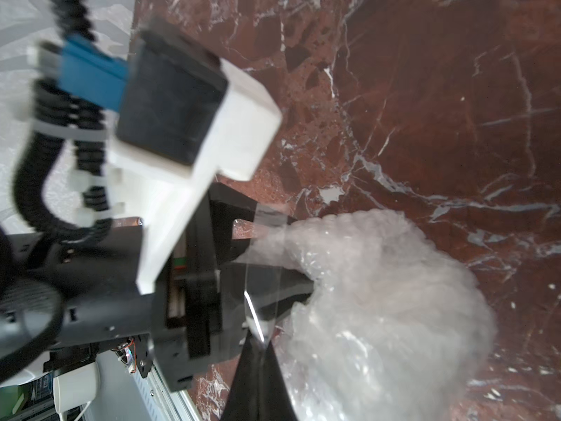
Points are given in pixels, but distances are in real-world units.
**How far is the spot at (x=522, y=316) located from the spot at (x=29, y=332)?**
249 mm

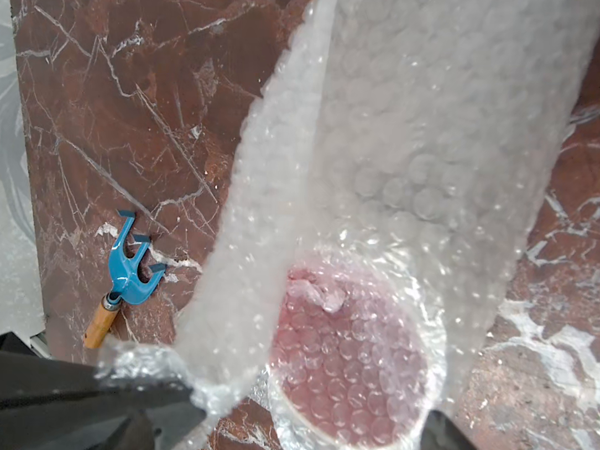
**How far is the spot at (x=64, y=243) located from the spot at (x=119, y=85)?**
242 mm

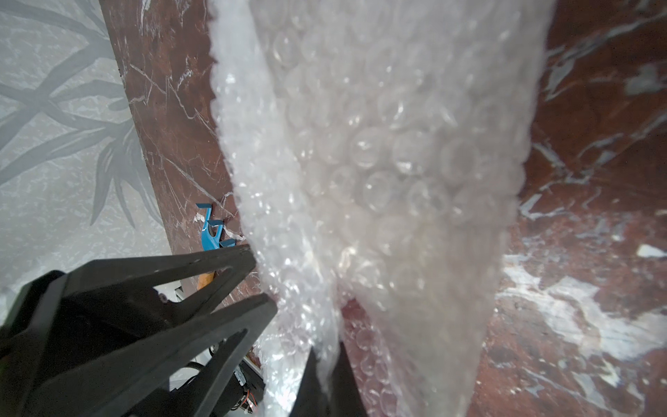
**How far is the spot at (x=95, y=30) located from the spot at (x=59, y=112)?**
167 mm

